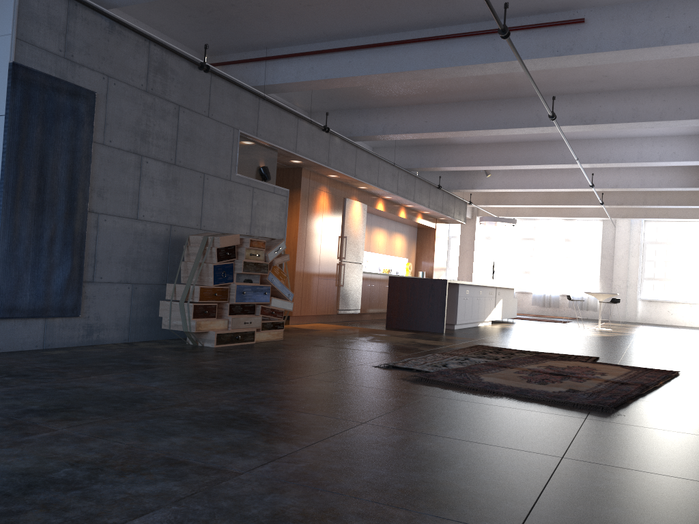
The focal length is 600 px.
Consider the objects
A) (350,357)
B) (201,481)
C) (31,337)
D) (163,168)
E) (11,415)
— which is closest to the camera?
(201,481)

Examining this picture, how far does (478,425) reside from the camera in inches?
142

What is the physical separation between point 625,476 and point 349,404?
5.89ft

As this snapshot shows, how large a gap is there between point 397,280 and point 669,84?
539 centimetres

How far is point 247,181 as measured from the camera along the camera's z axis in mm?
8243

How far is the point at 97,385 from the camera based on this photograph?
13.4 feet

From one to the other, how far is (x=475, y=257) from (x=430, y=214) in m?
6.48

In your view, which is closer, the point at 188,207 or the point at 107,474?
the point at 107,474

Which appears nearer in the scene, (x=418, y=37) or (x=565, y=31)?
(x=565, y=31)

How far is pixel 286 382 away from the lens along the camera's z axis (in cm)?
466

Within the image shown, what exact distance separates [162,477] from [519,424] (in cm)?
219

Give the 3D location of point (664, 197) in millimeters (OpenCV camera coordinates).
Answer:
(8005, -2151, 16731)

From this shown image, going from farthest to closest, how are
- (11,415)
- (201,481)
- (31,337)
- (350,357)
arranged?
(350,357) > (31,337) > (11,415) > (201,481)

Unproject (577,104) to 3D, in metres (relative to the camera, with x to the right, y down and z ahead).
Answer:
(3.16, -2.66, 9.42)

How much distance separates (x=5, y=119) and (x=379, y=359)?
4.12 m

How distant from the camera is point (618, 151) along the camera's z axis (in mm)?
11853

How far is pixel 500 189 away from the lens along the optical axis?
51.7 feet

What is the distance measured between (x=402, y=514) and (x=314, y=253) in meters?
8.94

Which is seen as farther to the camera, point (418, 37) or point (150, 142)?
point (418, 37)

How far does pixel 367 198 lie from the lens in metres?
12.8

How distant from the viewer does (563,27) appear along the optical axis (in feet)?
22.1

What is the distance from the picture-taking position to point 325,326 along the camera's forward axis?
34.7ft

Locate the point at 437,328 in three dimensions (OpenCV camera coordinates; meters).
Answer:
(1.12, 0.96, 10.83)
